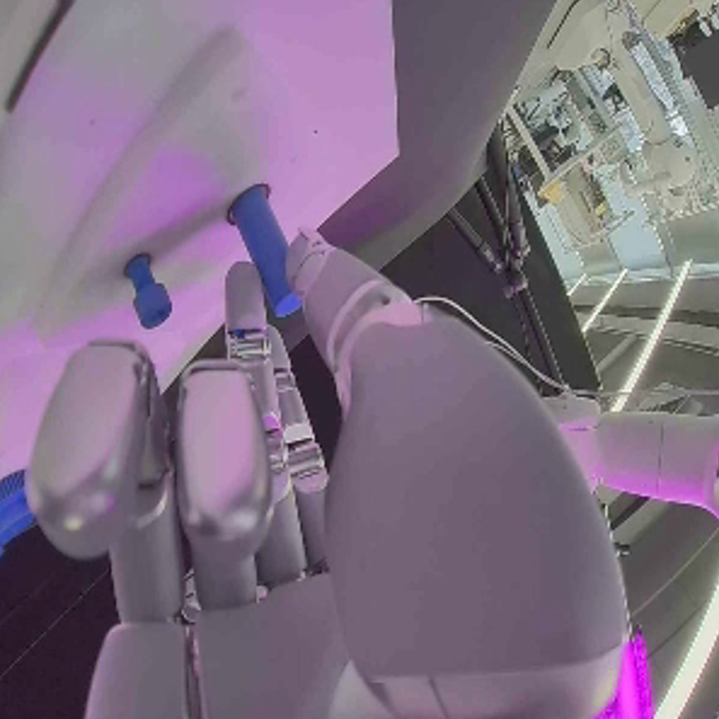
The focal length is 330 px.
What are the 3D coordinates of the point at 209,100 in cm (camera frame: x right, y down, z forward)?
(-4.4, -6.1, 7.9)

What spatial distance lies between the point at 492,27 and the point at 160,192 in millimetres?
185

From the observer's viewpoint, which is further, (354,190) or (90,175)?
(354,190)

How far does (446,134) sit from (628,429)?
0.364 meters

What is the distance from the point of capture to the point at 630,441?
0.324 meters

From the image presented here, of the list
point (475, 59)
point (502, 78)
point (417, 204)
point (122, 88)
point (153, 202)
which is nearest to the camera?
point (122, 88)

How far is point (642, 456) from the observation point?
30.6cm

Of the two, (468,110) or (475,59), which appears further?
(468,110)

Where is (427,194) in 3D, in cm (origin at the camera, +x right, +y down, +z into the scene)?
(8.3, -16.3, 37.9)

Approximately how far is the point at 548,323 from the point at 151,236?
4.734 feet

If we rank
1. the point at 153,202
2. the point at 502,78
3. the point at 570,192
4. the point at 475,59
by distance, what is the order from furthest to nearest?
the point at 570,192 > the point at 502,78 > the point at 475,59 > the point at 153,202

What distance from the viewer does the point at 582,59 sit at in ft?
4.888

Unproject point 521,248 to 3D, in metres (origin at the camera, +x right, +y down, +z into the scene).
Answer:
(0.327, -0.183, 0.600)

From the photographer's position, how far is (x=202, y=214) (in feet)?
0.383

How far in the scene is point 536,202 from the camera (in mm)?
2745

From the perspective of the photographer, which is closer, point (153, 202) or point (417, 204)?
point (153, 202)

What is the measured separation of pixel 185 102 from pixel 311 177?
0.309 feet

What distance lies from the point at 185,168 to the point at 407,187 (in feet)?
0.824

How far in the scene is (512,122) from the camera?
230.4cm

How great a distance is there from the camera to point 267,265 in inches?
4.95

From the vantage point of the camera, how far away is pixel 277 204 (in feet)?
0.516

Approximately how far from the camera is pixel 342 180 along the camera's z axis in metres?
0.192

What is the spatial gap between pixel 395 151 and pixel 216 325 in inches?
6.73
